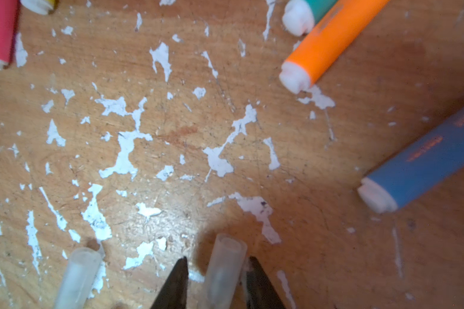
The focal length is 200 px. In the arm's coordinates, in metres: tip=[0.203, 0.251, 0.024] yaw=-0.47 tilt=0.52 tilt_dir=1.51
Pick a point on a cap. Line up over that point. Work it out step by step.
Cap: at (298, 18)
Where the gripper would land: (214, 267)
Offset right in the picture ≈ 0.037 m
Offset up in the picture ≈ 0.103 m
Picture right, in the arm's axes = (cos(yaw), sin(yaw)) = (cos(-0.47), sin(-0.47)) = (0.892, -0.453)
Picture up, in the arm's axes = (-sin(yaw), cos(yaw)) = (0.453, 0.892)
Move = offset right × picture right + offset up × picture up = 0.037 × (0.892, -0.453) + 0.103 × (0.453, 0.892) = (0.080, 0.075) m
Goal = tip + move = (0.203, 0.251) + (0.080, 0.075) = (0.283, 0.326) m
Distance to move = √(0.080² + 0.075²) = 0.110 m
Lined up before the move (within 0.02 m)? 0.110 ≥ 0.02, so no
